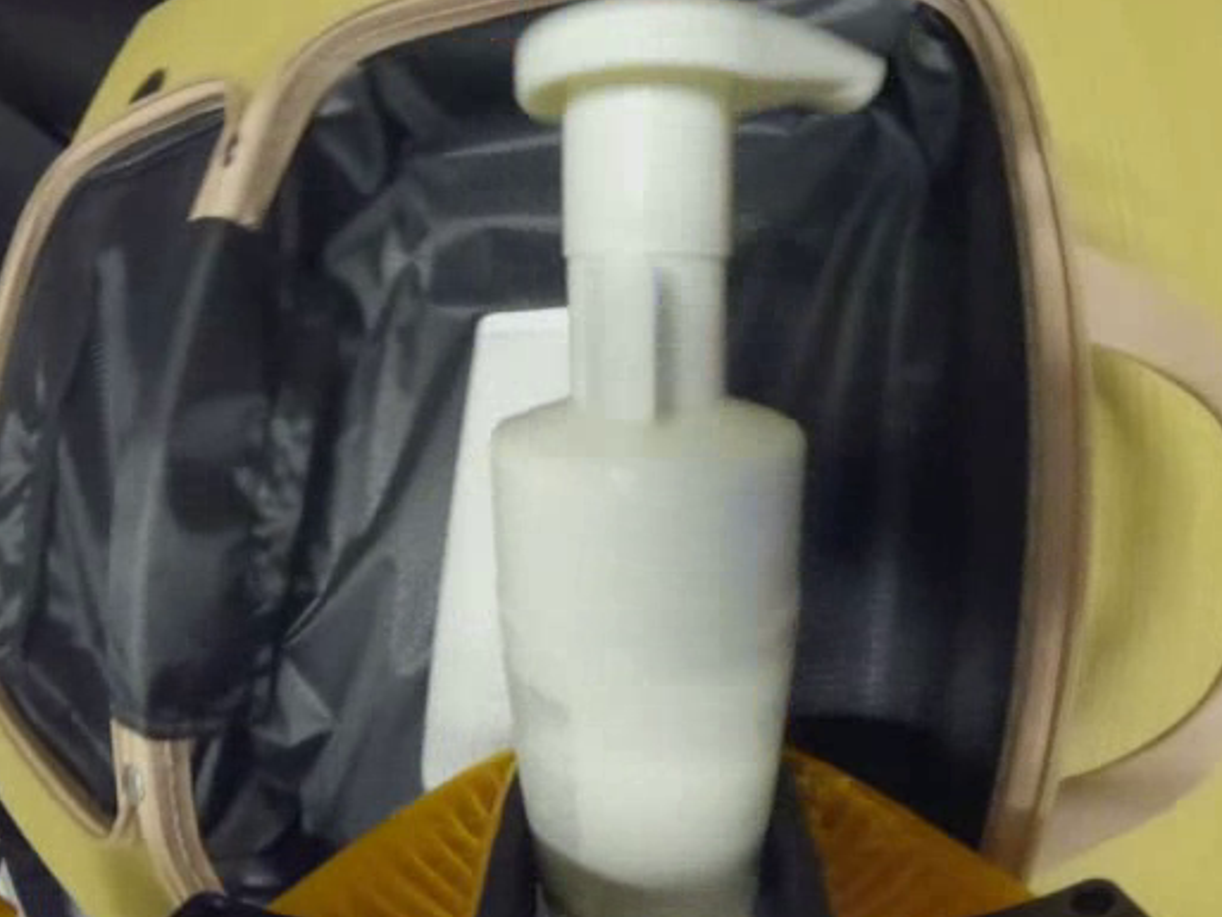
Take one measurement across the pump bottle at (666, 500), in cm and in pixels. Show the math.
Real size ≈ 3.9 cm
Opposite edges: (492, 475), (801, 520)
Size in pixels = sqrt((801 - 492)^2 + (520 - 475)^2) = 312 px
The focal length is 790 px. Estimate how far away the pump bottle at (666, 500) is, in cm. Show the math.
Depth = focal length * real size / size in pixels = 790 * 3.9 / 312 = 9.9 cm
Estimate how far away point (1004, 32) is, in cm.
14.0
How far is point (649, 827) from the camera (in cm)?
10.1
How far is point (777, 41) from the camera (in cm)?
8.4
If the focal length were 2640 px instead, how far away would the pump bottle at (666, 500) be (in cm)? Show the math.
Depth = focal length * real size / size in pixels = 2640 * 3.9 / 312 = 33.0 cm
